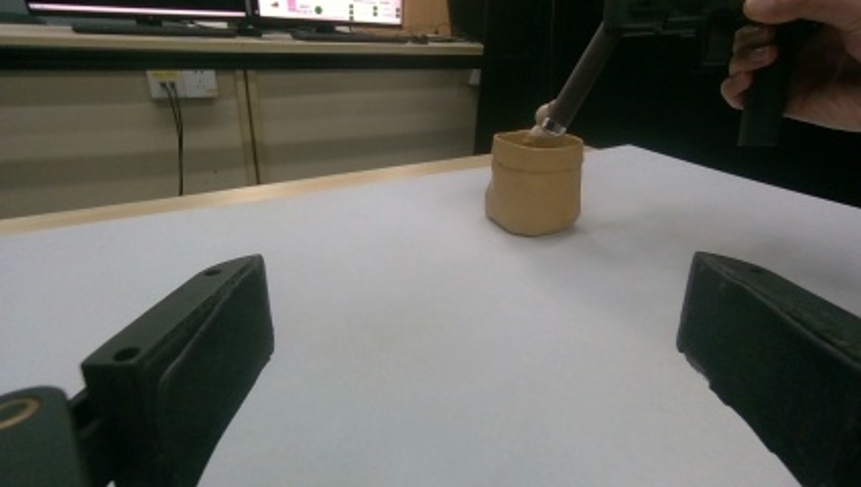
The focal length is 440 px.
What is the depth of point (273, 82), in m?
1.38
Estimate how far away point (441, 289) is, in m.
0.30
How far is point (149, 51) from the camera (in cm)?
114.5
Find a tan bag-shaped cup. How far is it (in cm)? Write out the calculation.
Pixel: (533, 189)
Opposite edges: (492, 181), (580, 185)
Size in the image = √((580 − 492)² + (185 − 181)²) = 88 px
True size ≈ 7.4 cm
Distance = focal length × true size ÷ size in the image = 440 × 7.4 ÷ 88 = 37.0 cm
